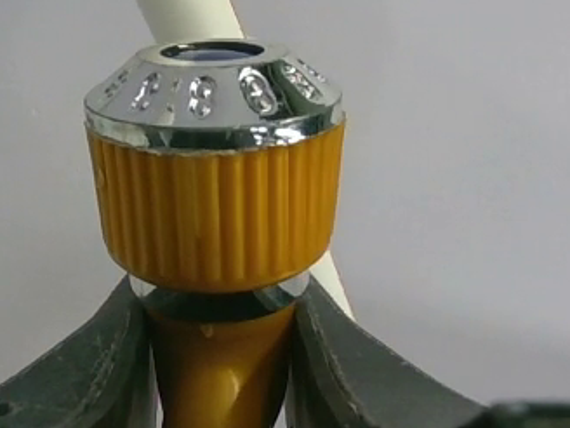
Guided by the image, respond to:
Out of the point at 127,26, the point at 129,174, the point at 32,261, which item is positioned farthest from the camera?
the point at 32,261

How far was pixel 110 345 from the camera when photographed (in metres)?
0.096

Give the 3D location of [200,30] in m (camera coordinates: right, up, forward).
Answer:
(-0.024, 0.053, 0.193)

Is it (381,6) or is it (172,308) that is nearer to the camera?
(172,308)

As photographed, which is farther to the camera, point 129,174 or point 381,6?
point 381,6

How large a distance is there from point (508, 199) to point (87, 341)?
21.60 inches

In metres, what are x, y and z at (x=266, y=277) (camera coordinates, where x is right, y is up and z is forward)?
(-0.003, -0.010, 0.106)

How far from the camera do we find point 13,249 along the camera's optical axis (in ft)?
1.940

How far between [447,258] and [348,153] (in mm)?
128

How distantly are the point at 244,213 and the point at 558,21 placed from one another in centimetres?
54.0

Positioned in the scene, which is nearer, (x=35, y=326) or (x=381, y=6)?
(x=381, y=6)

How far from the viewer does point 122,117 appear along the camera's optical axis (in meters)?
0.098

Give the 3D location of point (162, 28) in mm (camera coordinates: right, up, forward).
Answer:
(-36, 54, 195)

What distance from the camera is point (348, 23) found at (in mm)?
558

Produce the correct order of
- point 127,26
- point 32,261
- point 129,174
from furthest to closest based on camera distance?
point 32,261 → point 127,26 → point 129,174

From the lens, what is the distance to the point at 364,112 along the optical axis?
57.6 cm

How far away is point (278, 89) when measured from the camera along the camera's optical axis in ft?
0.336

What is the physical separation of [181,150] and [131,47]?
49.2 centimetres

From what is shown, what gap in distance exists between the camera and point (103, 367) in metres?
0.088

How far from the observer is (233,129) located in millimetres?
95

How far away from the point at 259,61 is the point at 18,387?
0.059 metres

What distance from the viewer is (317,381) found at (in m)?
0.088

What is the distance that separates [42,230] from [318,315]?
527 mm
